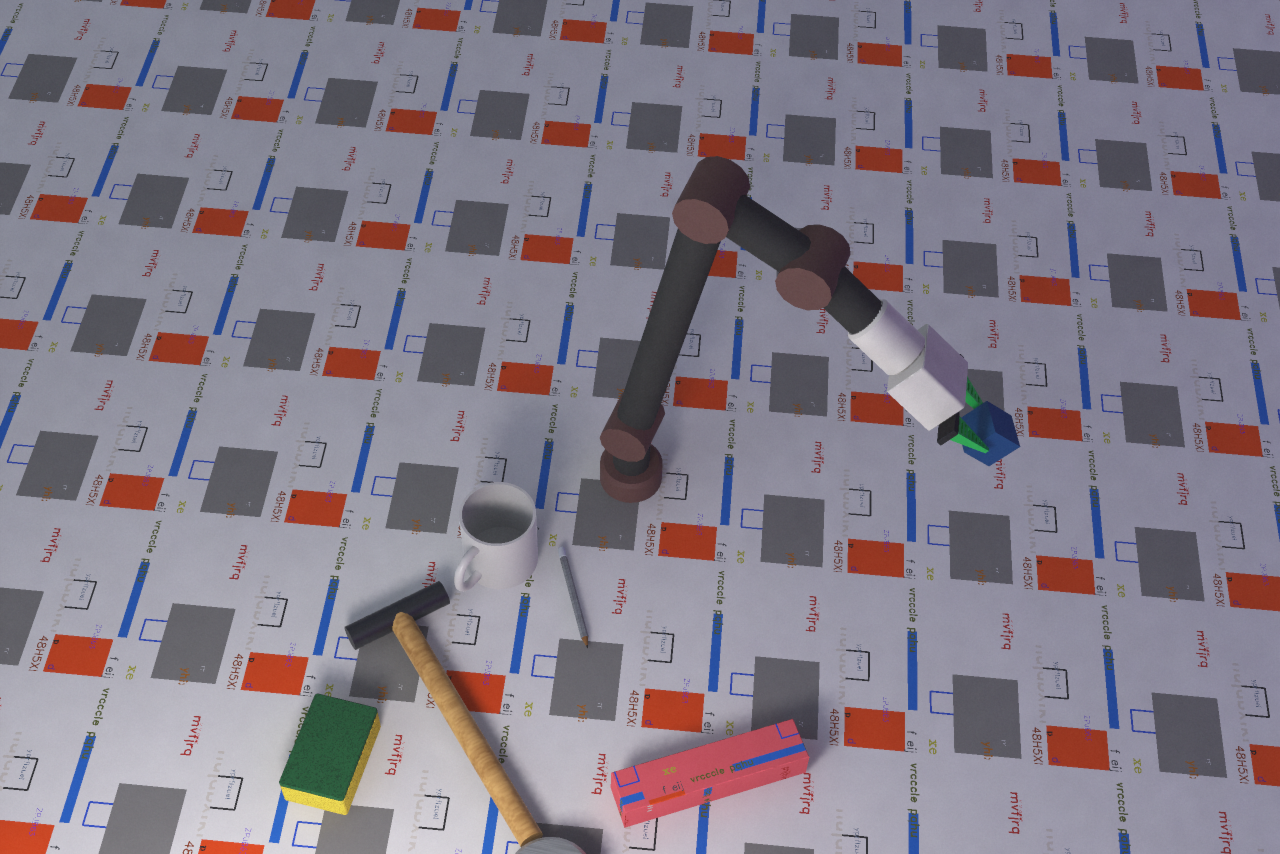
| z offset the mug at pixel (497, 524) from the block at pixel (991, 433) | 0.27 m |
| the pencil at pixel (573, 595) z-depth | 1.80 m |
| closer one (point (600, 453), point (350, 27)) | Point (600, 453) |
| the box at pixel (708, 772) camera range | 1.65 m |
